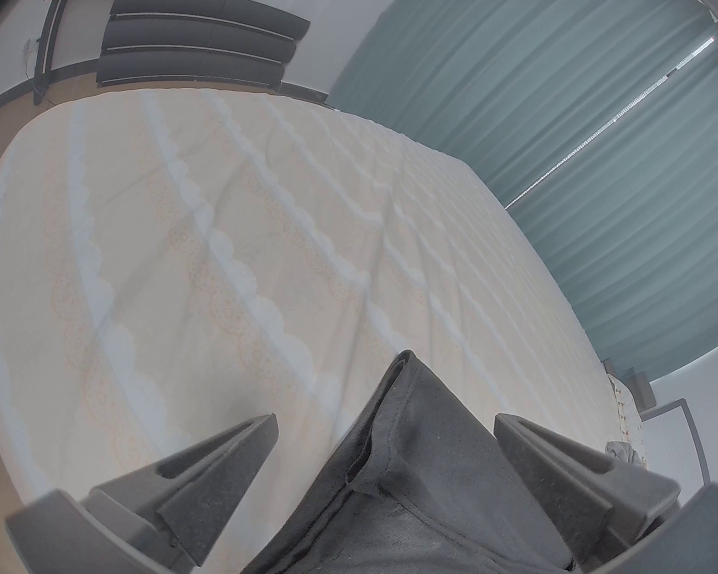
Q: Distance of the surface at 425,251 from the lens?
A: 0.273 m
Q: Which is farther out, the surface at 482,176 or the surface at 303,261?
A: The surface at 482,176
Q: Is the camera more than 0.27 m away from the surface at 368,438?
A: No
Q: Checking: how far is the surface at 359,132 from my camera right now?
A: 0.393 m
